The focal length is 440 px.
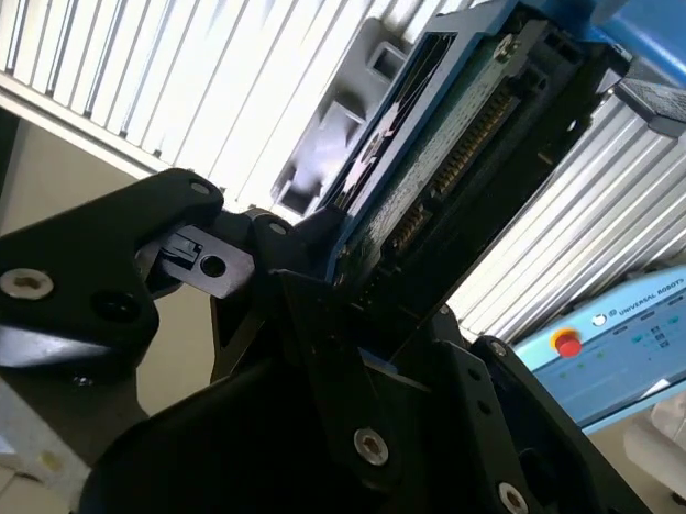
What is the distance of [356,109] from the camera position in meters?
0.447

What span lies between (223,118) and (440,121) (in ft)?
1.316

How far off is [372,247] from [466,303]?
0.489 m

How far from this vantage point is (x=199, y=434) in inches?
2.52

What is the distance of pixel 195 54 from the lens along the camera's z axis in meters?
0.436

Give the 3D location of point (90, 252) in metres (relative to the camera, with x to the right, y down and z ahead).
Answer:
(-0.045, -0.001, 0.076)

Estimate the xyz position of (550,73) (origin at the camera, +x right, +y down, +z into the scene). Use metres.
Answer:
(0.045, -0.040, 0.095)

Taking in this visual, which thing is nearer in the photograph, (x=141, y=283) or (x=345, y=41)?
(x=141, y=283)

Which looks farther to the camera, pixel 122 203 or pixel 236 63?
pixel 236 63

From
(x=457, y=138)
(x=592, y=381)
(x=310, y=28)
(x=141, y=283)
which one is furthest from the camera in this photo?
(x=592, y=381)

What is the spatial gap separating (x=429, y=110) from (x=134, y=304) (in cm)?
8.9

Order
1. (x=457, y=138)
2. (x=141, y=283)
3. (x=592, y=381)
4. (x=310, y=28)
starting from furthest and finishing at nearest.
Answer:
(x=592, y=381), (x=310, y=28), (x=457, y=138), (x=141, y=283)

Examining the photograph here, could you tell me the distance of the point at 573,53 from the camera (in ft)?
0.307

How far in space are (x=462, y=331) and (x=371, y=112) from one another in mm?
322

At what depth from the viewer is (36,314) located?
0.062 meters

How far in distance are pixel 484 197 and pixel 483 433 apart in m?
0.053

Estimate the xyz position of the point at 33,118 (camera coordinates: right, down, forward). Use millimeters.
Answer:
(-334, -150, 465)

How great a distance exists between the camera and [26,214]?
143.7cm

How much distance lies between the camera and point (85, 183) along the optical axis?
4.463 ft

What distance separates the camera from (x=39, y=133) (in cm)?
128.2

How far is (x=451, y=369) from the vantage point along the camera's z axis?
99mm

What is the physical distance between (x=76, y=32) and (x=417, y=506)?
526mm

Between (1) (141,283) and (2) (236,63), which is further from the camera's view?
(2) (236,63)
